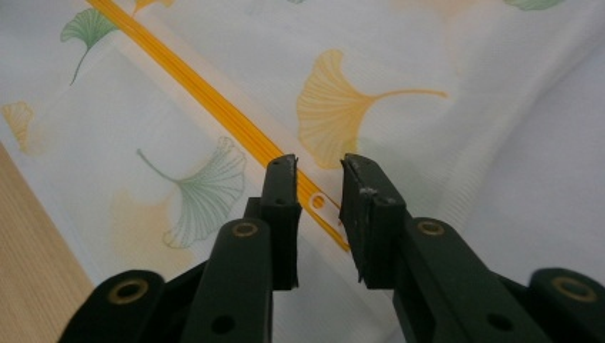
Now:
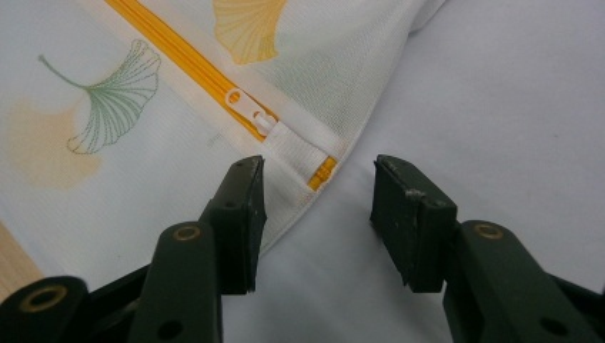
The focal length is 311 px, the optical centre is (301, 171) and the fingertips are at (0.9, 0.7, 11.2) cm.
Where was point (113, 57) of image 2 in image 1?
[202, 153]
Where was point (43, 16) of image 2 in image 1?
[140, 111]
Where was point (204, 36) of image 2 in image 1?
[289, 138]
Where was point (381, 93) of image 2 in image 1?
[470, 207]
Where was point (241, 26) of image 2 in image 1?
[324, 130]
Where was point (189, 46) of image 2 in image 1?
[273, 146]
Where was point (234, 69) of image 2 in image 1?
[318, 172]
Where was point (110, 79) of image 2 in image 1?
[199, 174]
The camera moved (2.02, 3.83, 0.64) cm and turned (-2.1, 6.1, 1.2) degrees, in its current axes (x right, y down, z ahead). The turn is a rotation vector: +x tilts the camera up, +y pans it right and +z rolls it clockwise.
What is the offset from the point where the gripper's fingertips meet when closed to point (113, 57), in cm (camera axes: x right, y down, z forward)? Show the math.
In image 1: (202, 153)
Lens distortion: small
Corrected for the turn = (202, 153) rotated by (2.1, -6.1, -1.2) degrees = (163, 143)
Disparity in y = 143 - 57 = 86 px
Pixels from centre = 143 - 171 = -28 px
Depth = (focal length * move down - pixels from centre * move ahead) / disparity = (311 * 3.83 - (-28) * 0.64) / 86 = (1191.13 - (-17.92)) / 86 = 1209.05 / 86 = 14.1 cm
Right of the camera = (x - centre x) * depth / focal length = (113 - 301) * 14.1 / 311 = -8.5 cm
Down from the camera = (y - centre y) * depth / focal length = (57 - 171) * 14.1 / 311 = -5.2 cm
Offset = (right, down, depth) - fingertips = (-8.5, -5.2, 14.1) - (0.9, 0.7, 11.2) = (-9.4, -5.9, 2.9) cm
Would closing now pinch that exact spot? no
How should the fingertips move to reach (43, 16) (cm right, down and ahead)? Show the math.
In image 1: (140, 111)
Lens distortion: small
Corrected for the turn = (140, 111) rotated by (2.1, -6.1, -1.2) degrees = (92, 99)
Disparity in y = 99 - 16 = 83 px
Pixels from centre = 99 - 171 = -72 px
Depth = (focal length * move down - pixels from centre * move ahead) / disparity = (311 * 3.83 - (-72) * 0.64) / 83 = (1191.13 - (-46.08)) / 83 = 1237.21 / 83 = 14.9 cm
Right of the camera: about -12.5 cm
Down from the camera: about -7.5 cm
Offset = (right, down, depth) - fingertips = (-12.5, -7.5, 14.9) - (0.9, 0.7, 11.2) = (-13.4, -8.2, 3.7) cm
Would closing now pinch that exact spot? no
